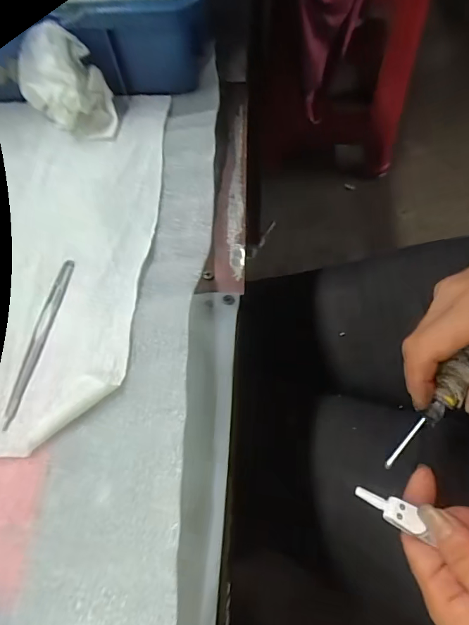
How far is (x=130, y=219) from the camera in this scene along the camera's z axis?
287mm

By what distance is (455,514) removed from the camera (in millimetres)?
240

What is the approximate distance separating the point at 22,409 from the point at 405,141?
1331 mm

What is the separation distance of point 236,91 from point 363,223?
0.964 metres

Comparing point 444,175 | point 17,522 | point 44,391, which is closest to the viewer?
point 17,522

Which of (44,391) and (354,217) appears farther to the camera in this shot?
(354,217)

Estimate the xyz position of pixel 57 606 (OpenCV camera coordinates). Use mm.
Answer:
(-81, 134, 185)

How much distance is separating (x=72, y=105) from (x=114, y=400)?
8.97 inches

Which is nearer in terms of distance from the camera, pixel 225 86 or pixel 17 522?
pixel 17 522

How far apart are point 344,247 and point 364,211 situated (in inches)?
4.71

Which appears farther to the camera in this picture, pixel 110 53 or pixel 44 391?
pixel 110 53

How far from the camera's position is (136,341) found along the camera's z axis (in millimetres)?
229

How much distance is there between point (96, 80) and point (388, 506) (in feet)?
1.188

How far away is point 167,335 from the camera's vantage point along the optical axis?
8.76 inches

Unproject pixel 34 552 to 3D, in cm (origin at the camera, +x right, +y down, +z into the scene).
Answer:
(-9.7, 11.6, 19.6)

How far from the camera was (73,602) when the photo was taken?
0.184m

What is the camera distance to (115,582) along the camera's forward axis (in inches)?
7.15

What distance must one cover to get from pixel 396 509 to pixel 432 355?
0.317 feet

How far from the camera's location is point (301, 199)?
1127 millimetres

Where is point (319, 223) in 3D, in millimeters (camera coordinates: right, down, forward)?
(247, -259, 1180)

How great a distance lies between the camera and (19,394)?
0.236m

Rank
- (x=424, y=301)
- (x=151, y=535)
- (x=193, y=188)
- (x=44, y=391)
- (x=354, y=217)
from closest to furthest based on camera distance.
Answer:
(x=151, y=535) < (x=44, y=391) < (x=193, y=188) < (x=424, y=301) < (x=354, y=217)

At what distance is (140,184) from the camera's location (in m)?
0.298
